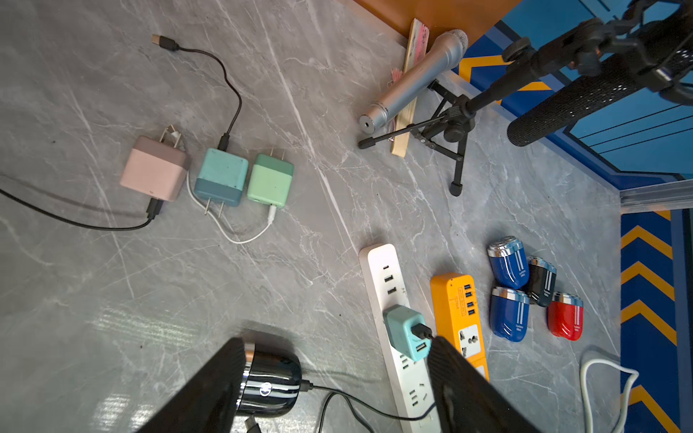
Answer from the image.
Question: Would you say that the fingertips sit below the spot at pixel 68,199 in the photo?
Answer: yes

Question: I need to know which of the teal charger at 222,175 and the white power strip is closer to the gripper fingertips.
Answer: teal charger

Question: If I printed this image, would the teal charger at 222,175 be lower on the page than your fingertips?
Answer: no

